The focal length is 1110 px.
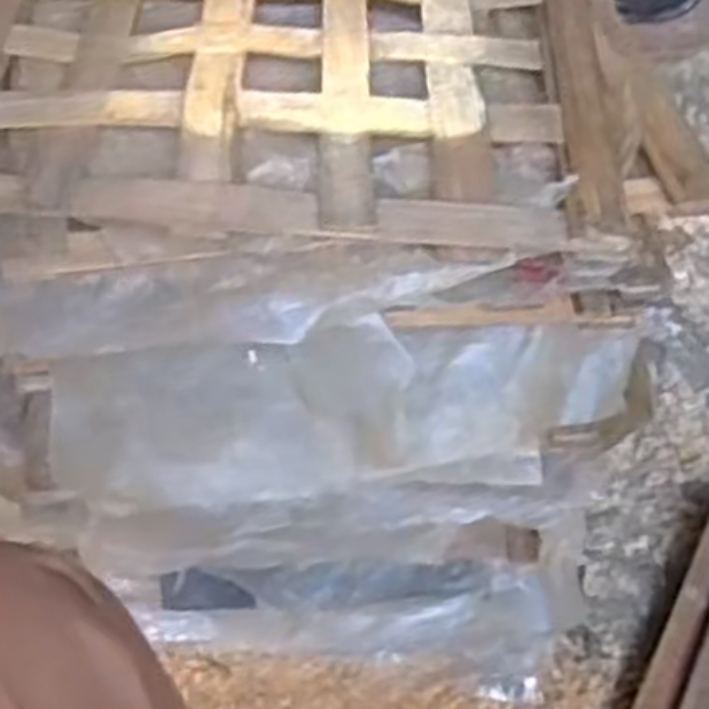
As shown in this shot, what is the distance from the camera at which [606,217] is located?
1.723ft

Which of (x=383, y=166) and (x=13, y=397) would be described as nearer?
(x=383, y=166)

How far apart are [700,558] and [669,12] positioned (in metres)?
0.72

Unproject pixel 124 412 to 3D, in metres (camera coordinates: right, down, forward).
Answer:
(-0.120, 0.030, 0.568)

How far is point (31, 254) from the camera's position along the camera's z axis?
0.52 metres

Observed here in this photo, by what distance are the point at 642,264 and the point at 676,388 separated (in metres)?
0.53

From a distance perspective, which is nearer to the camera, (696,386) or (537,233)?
(537,233)

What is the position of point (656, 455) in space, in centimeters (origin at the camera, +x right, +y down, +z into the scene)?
(26.6, 9.1, 100.6)

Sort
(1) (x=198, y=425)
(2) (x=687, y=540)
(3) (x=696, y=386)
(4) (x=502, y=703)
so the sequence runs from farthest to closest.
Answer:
(3) (x=696, y=386) > (2) (x=687, y=540) > (4) (x=502, y=703) > (1) (x=198, y=425)

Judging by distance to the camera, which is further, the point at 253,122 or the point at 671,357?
the point at 671,357

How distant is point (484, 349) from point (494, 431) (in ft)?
0.15

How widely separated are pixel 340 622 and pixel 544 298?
0.29 m

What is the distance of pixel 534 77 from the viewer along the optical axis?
621 millimetres

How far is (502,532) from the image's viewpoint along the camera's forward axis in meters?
0.73

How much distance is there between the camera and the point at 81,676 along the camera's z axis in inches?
14.59

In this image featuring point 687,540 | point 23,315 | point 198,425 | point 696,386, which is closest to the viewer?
point 23,315

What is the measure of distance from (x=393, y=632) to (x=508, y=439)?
0.650 feet

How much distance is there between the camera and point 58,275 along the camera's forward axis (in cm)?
51.7

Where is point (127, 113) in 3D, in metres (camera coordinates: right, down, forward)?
(-0.117, -0.123, 0.571)

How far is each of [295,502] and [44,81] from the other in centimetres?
26.8

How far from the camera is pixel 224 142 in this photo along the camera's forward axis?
55.4cm

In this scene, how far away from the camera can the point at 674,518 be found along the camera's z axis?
3.144 ft

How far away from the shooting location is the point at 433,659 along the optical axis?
0.85 meters
